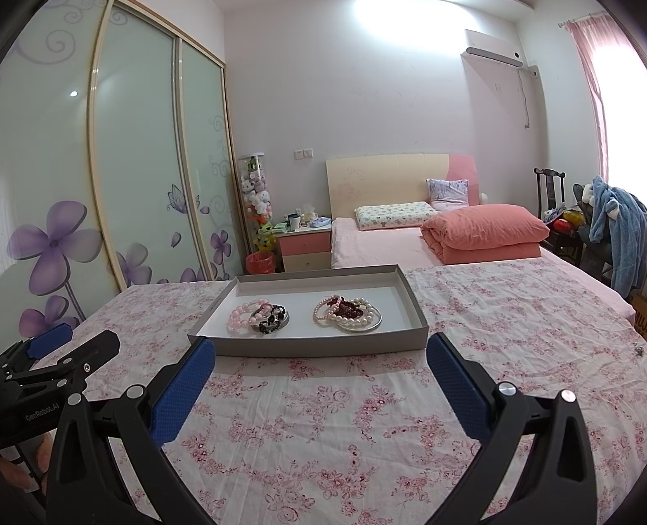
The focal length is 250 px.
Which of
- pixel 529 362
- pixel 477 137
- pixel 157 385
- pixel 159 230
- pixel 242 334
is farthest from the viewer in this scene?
pixel 477 137

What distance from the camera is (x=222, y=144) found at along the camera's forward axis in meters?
2.050

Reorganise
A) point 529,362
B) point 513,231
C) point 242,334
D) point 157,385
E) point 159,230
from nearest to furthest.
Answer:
1. point 157,385
2. point 529,362
3. point 242,334
4. point 513,231
5. point 159,230

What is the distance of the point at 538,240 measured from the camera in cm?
105.4

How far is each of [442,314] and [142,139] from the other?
159.6 centimetres

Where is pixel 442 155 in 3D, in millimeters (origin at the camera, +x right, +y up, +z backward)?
(1151, 1030, -2114)

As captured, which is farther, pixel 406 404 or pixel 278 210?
pixel 278 210

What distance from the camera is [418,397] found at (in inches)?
8.96

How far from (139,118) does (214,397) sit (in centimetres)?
152.3

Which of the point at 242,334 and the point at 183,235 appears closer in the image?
the point at 242,334

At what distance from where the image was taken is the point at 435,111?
2.005m

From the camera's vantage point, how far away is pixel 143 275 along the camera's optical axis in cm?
109.3

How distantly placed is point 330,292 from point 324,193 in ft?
6.670

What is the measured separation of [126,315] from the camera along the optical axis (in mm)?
451

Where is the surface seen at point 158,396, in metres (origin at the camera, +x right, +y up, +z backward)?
(-0.054, -0.044, -0.062)

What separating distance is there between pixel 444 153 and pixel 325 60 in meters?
1.490

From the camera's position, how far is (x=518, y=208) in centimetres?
118.2

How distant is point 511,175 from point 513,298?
2.709 meters

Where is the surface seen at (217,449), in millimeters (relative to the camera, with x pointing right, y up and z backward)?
(-104, -185, -184)

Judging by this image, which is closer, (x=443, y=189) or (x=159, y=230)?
(x=159, y=230)

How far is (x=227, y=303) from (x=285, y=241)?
1756 millimetres

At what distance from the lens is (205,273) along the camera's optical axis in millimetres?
1735

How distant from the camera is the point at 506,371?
0.732 ft
